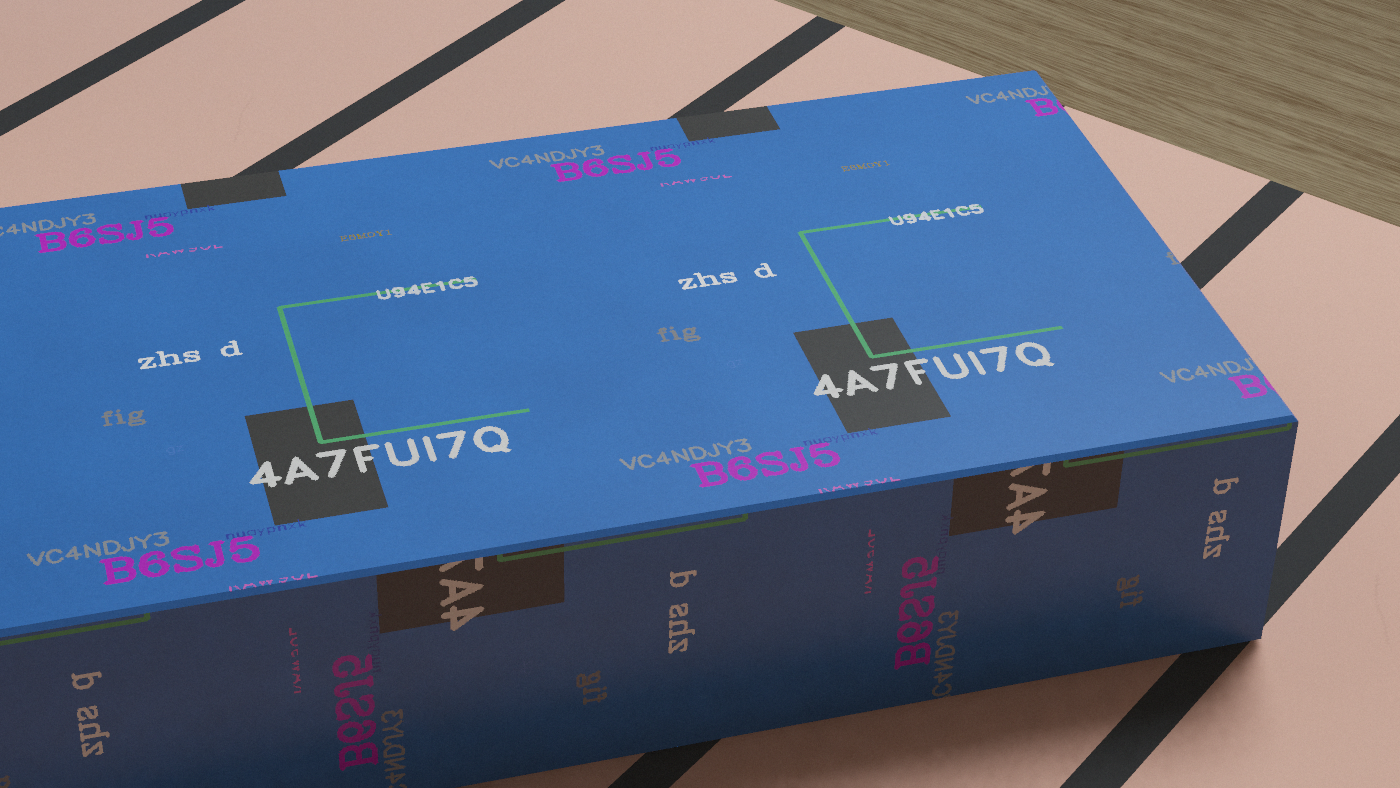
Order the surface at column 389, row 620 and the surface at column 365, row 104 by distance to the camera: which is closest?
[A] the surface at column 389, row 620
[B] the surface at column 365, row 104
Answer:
A
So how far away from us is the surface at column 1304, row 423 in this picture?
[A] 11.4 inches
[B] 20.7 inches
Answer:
B
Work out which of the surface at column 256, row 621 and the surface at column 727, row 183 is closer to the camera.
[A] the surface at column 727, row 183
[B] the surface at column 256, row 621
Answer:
B
